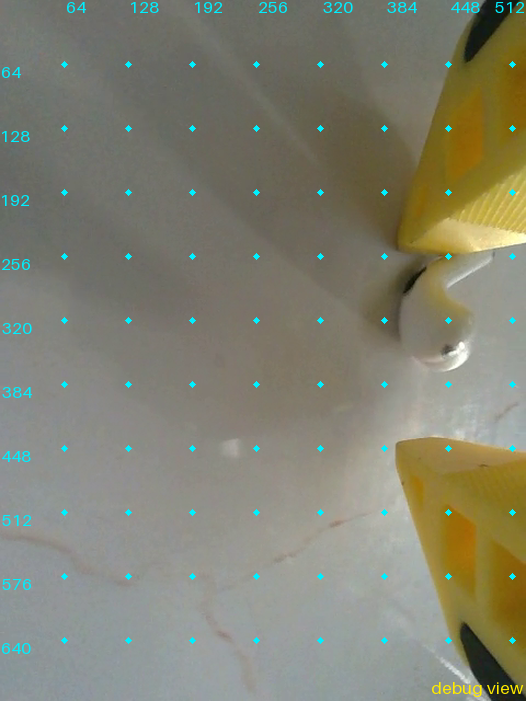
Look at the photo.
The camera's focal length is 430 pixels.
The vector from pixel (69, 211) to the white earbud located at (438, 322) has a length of 7.2cm.
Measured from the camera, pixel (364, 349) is 9.2cm away.
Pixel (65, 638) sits 6.9cm from the camera.
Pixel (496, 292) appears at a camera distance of 11.7cm.
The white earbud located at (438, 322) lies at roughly 9.0cm from the camera.
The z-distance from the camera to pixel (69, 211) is 5.3cm.
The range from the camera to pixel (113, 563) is 7.0cm.
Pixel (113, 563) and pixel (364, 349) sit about 6.2cm from each other.
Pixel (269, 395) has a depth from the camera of 8.0cm.
